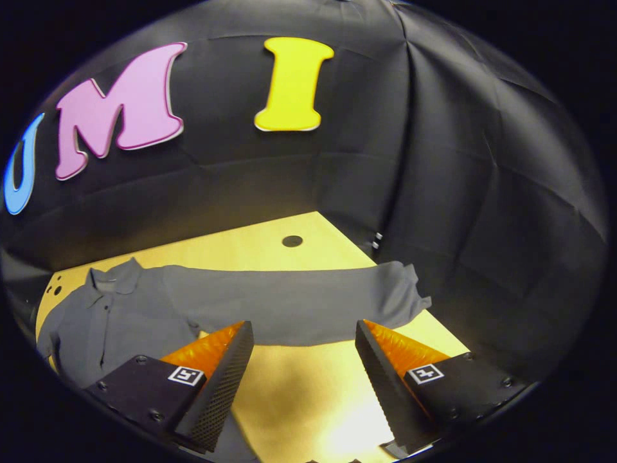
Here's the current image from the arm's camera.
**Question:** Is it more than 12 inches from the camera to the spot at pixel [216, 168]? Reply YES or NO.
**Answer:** YES

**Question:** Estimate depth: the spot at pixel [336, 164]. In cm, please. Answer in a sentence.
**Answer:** Looking through the camera, the spot at pixel [336, 164] is about 55 centimetres away.

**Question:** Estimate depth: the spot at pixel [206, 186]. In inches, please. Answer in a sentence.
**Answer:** The spot at pixel [206, 186] appears at a camera distance of 18 inches.

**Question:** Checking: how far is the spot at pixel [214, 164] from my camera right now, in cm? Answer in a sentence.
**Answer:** The range from the camera to the spot at pixel [214, 164] is 42 centimetres.

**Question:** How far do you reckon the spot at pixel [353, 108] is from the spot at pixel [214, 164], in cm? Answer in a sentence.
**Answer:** The vector from the spot at pixel [353, 108] to the spot at pixel [214, 164] has a length of 40 centimetres.

